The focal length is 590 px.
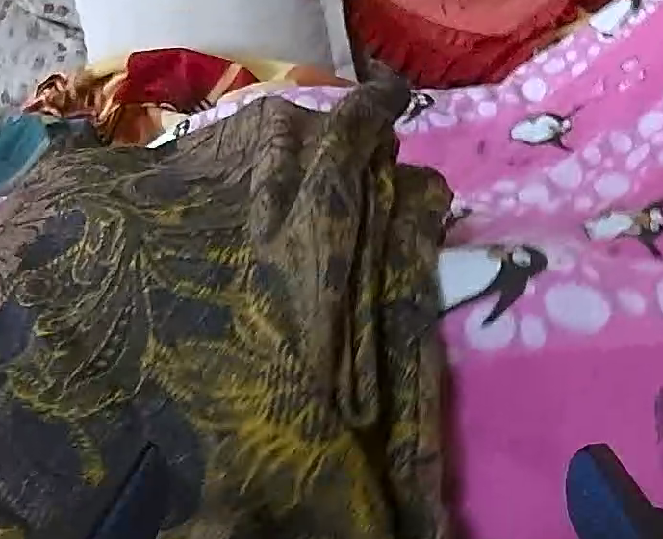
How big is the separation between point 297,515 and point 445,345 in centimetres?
6.4

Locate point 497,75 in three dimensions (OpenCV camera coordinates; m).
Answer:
(0.173, -0.207, 0.588)

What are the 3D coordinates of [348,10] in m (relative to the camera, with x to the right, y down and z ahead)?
(0.019, -0.330, 0.702)

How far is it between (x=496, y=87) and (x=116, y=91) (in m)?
0.46

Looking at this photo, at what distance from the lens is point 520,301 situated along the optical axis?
166 mm

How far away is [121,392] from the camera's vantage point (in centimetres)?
17.1

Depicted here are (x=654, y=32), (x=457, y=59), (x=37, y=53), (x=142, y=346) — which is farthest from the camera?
(x=37, y=53)

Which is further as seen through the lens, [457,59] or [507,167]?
[457,59]

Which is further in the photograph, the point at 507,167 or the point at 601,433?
the point at 507,167

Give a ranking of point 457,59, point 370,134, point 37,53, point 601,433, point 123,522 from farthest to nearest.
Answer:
point 37,53 > point 457,59 > point 370,134 > point 601,433 > point 123,522

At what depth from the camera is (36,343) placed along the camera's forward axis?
186mm

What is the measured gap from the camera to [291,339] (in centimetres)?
16.3

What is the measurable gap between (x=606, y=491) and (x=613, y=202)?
0.703 ft

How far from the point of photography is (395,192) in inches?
7.95

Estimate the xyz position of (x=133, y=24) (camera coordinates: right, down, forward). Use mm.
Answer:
(-274, -334, 730)

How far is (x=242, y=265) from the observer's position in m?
0.18

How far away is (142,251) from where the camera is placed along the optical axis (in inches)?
7.62

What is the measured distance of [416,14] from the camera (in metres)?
0.64

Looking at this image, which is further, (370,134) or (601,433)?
(370,134)

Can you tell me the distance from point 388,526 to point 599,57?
1.140 ft

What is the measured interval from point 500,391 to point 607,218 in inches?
5.50

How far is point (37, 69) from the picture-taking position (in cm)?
87.1

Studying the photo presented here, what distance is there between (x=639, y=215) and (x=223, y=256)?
0.18 meters
